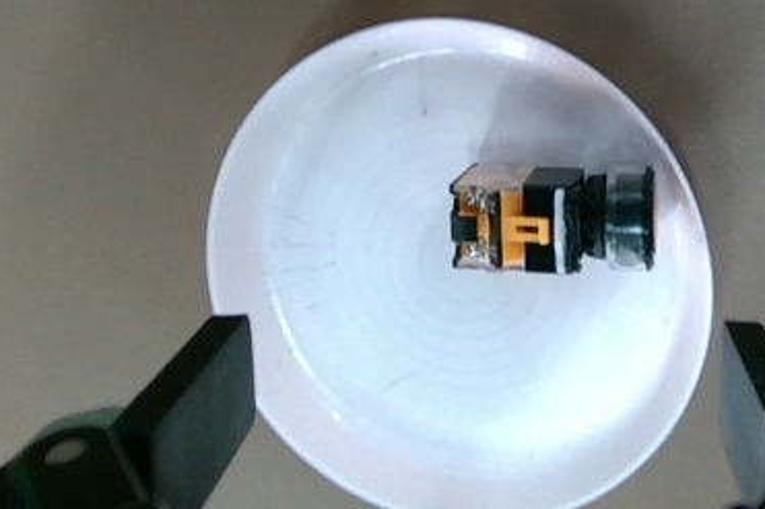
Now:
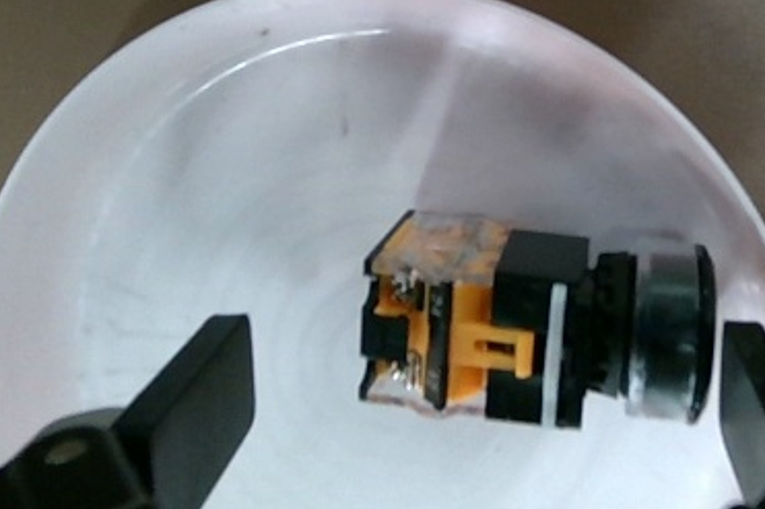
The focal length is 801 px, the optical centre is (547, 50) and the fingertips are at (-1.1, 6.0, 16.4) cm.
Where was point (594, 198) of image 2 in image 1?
[585, 144]
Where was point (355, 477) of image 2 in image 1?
[452, 317]
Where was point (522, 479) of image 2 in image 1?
[552, 309]
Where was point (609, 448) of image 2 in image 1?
[602, 289]
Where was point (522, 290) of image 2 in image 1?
[538, 192]
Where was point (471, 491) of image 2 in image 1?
[523, 320]
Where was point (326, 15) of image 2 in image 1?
[413, 42]
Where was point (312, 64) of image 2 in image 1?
[404, 73]
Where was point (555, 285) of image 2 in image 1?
[557, 189]
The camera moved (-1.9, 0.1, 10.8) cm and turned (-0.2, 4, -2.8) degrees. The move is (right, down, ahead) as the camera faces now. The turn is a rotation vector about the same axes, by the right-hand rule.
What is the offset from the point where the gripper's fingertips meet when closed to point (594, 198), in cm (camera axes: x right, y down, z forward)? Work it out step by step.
In image 1: (585, 144)
Lens distortion: small
Without the rotation = (585, 144) rotated by (0.2, -4, 2.8) degrees = (525, 141)
Disparity in x = 525 - 594 = -69 px
Pixels from centre = 525 - 547 = -22 px
Depth = (focal length * move right - pixels from centre * move ahead) / disparity = (801 * (-1.9) - (-22) * 10.8) / (-69) = (-1521.9 - (-237.6)) / (-69) = -1284.3 / (-69) = 18.6 cm
Right of the camera = (x - centre x) * depth / focal length = (594 - 547) * 18.6 / 801 = 1.1 cm
Down from the camera = (y - centre y) * depth / focal length = (198 - 50) * 18.6 / 801 = 3.4 cm
Offset = (right, down, depth) - fingertips = (1.1, 3.4, 18.6) - (-1.1, 6.0, 16.4) = (2.2, -2.6, 2.2) cm
Would the fingertips close on that exact spot? no
